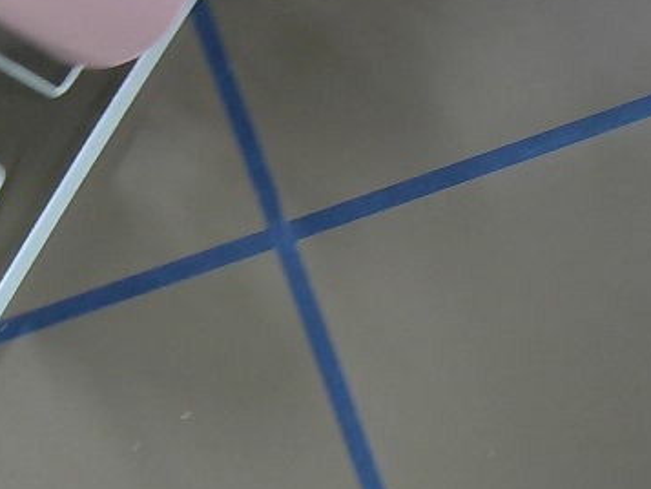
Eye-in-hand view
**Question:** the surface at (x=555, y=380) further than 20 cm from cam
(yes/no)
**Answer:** Yes.

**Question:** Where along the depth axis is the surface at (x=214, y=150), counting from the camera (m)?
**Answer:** Somewhere near 0.398 m.

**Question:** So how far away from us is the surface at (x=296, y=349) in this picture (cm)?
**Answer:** The depth is 38.1 cm.

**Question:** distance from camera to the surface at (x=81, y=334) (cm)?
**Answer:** Roughly 39.0 cm.

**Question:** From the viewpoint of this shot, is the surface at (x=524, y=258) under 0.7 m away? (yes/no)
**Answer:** Yes.

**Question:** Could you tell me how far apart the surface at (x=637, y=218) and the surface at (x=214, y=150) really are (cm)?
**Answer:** The distance is about 19.6 cm.

